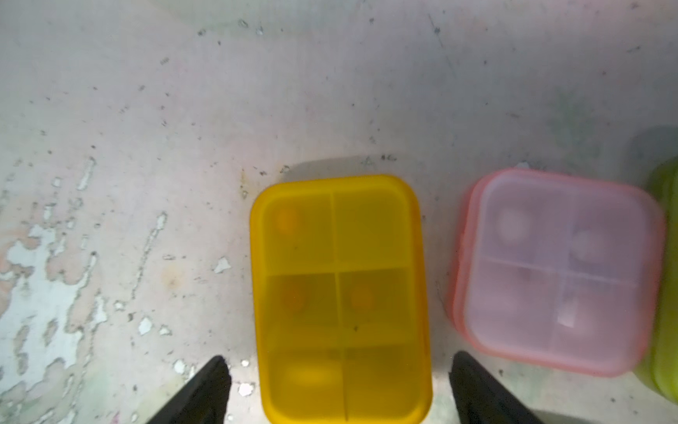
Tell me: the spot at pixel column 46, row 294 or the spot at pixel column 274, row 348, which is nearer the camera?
The spot at pixel column 274, row 348.
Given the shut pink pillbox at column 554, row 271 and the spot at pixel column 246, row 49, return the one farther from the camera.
The spot at pixel column 246, row 49.
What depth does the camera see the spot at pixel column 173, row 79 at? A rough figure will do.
Approximately 130 millimetres.
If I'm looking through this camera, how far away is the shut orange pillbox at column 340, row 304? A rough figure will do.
Approximately 97 millimetres.
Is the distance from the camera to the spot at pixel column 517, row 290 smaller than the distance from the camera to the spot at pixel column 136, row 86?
Yes.
